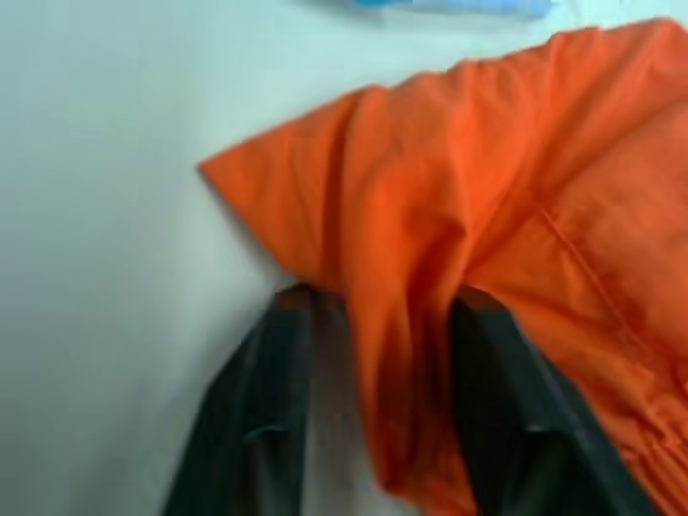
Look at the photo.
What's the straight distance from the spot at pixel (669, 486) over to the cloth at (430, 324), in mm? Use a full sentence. The distance from the spot at pixel (669, 486) to the cloth at (430, 324) is 62 mm.
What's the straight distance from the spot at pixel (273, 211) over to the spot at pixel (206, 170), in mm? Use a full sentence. The distance from the spot at pixel (273, 211) to the spot at pixel (206, 170) is 19 mm.
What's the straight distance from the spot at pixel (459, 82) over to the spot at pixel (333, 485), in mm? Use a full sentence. The distance from the spot at pixel (459, 82) to the spot at pixel (333, 485) is 101 mm.
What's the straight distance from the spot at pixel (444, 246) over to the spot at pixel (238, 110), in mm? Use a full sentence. The distance from the spot at pixel (444, 246) to the spot at pixel (238, 110) is 68 mm.
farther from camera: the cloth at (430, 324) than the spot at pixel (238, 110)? Nope.
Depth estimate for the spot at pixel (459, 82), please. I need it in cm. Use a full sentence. The spot at pixel (459, 82) sits 11.0 cm from the camera.
